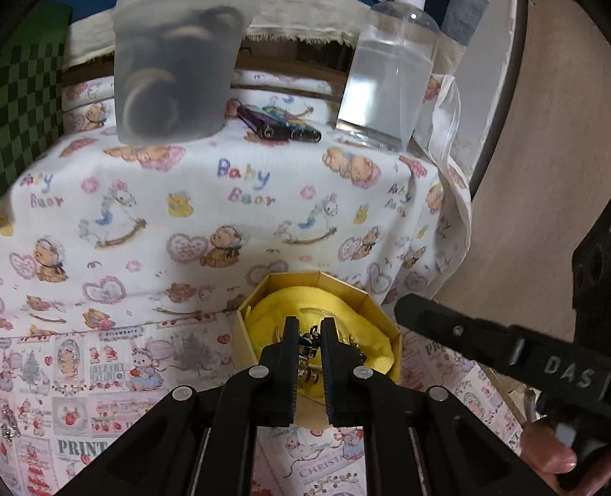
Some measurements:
### Tell me how far into the scene the spot at pixel <431, 231> sits, measured from the camera. Answer in inches.
10.3

### Distance from camera: which is greater, the spot at pixel <254, 92> or the spot at pixel <119, 132>?
spot at pixel <254, 92>

### At what distance from the camera does the frosted jar located at <175, 68> appear in inches?
3.6

